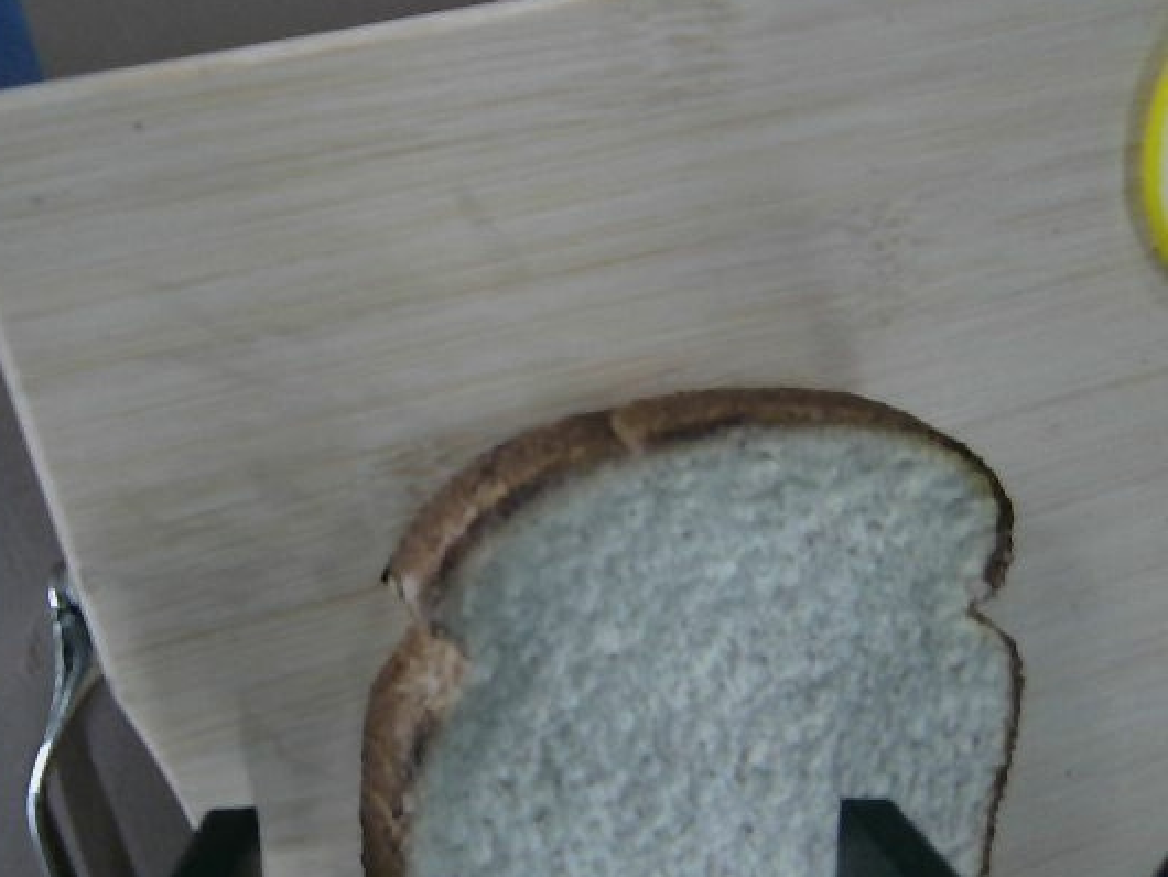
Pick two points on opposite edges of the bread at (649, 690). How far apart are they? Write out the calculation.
Real size: about 10.2 cm
Edges: (373, 690), (1019, 690)
Size in the image = 1019 - 373 = 646 px
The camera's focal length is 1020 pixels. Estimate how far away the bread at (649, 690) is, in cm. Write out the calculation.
Distance = focal length * real size / size in the image = 1020 * 10.2 / 646 = 16.1 cm
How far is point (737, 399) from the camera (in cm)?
14.4
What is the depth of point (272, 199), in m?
0.129
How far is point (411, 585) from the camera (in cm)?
14.1
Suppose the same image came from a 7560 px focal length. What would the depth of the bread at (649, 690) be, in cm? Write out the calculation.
Distance = focal length * real size / size in the image = 7560 * 10.2 / 646 = 119.4 cm
